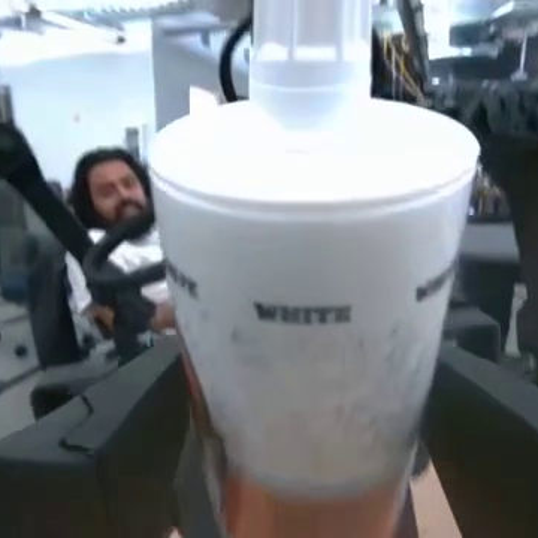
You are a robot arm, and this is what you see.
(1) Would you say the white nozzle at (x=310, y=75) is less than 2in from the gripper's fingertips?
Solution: no
